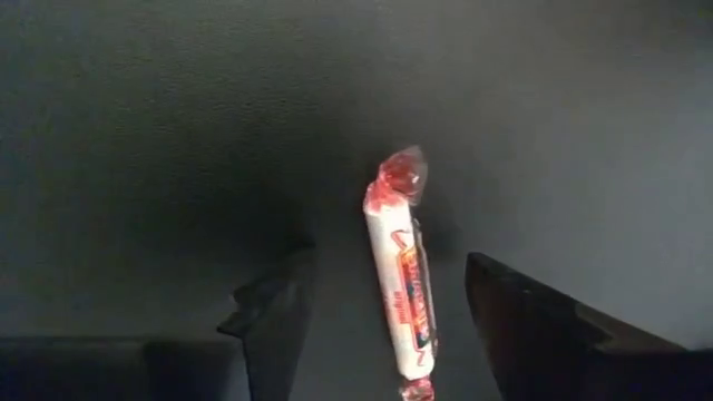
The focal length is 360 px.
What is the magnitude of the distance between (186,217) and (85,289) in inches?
1.40

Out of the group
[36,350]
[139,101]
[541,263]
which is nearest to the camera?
[36,350]

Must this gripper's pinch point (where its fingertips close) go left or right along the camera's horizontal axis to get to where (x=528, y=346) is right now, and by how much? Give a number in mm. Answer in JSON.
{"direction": "right", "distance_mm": 24}

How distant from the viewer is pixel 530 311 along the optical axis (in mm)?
71

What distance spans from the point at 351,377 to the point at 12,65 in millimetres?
123

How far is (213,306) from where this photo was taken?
105 mm

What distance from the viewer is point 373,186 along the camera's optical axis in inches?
3.68

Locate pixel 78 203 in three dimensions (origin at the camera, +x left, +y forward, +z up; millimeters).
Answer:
(69, 88, 0)

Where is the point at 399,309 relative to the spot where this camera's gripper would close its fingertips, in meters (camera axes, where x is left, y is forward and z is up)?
(-0.001, -0.005, -0.012)

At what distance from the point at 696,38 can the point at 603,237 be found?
0.197 ft

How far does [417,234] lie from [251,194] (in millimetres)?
45

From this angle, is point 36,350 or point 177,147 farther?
point 177,147

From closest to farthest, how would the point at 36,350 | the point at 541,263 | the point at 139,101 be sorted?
the point at 36,350, the point at 139,101, the point at 541,263

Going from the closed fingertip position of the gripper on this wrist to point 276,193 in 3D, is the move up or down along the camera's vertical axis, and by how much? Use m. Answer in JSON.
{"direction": "up", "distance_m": 0.021}

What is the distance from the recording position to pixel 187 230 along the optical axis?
9.5cm

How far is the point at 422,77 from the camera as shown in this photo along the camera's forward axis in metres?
0.09

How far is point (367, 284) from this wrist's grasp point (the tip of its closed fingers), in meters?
0.01

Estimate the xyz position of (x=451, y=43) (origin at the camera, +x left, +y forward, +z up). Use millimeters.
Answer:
(-23, 87, 38)

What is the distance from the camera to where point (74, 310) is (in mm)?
99

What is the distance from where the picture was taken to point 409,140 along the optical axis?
0.10 metres

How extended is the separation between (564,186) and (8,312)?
0.16 meters

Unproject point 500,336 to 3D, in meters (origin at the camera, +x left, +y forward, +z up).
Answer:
(-0.033, 0.083, -0.031)

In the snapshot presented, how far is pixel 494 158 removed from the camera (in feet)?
0.33

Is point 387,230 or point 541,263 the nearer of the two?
point 387,230

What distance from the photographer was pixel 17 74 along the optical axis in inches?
3.01

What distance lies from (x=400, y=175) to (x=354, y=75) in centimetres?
2.7

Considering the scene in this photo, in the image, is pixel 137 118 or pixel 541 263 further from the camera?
pixel 541 263
